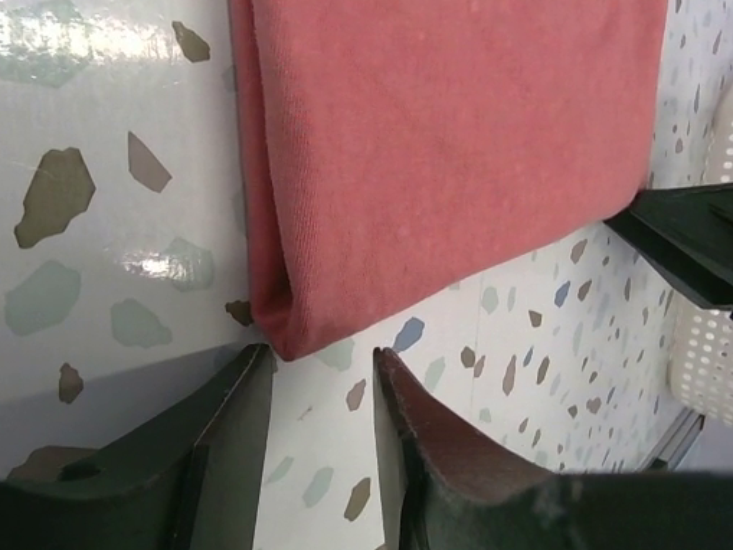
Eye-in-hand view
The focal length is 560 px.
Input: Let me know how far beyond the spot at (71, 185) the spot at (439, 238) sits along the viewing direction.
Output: 56 mm
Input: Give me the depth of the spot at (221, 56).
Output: 125 mm
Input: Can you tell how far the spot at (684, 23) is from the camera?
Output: 368 mm
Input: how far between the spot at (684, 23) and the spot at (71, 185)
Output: 402 mm
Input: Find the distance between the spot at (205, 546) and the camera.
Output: 73 mm
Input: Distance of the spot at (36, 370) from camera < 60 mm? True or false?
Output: false
